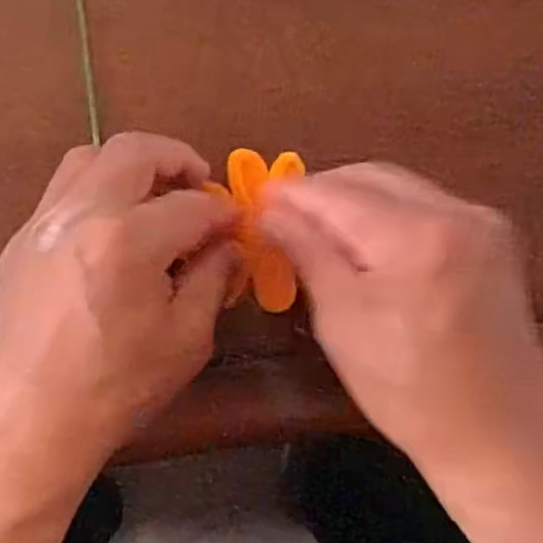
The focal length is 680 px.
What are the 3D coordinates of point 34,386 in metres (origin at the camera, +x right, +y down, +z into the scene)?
(-0.085, 0.041, 0.237)

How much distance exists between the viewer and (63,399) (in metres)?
0.235

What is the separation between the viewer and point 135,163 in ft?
0.924

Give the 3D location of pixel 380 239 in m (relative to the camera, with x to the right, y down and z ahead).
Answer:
(0.038, -0.012, 0.247)

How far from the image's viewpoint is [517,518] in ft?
0.807

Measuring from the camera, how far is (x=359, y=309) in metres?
0.259

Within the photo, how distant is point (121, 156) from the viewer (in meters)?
0.279

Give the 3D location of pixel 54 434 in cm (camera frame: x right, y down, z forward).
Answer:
(-7.6, 5.7, 23.3)

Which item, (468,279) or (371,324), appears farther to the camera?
(371,324)

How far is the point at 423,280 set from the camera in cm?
23.4

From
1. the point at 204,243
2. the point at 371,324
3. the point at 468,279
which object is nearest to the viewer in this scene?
the point at 468,279

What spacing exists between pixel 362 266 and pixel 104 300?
0.310 feet

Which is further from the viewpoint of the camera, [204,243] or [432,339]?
[204,243]

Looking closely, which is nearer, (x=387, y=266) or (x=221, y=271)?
(x=387, y=266)

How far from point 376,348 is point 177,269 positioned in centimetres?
8.3

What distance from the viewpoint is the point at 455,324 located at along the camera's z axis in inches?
9.08

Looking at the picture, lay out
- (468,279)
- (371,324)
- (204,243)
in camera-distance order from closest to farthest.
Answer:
(468,279) < (371,324) < (204,243)

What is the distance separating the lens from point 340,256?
263mm

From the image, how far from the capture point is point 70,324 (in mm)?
237

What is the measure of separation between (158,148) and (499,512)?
19.8 cm

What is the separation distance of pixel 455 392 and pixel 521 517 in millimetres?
53

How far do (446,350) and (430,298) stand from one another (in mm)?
18
